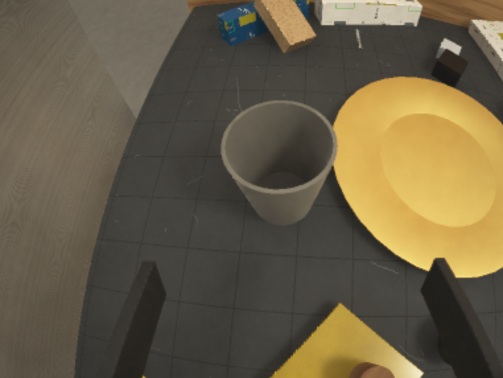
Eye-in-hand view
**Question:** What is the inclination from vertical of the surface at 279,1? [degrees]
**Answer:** 57 degrees

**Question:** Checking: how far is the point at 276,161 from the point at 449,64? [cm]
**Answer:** 28 centimetres

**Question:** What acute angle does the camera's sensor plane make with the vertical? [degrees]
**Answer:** 61 degrees

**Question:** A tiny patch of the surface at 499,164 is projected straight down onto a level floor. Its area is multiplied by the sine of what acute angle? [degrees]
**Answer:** 73 degrees

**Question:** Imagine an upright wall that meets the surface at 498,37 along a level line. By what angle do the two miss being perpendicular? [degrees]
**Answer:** 11 degrees

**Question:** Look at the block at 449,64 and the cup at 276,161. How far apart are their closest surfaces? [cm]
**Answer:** 24 centimetres

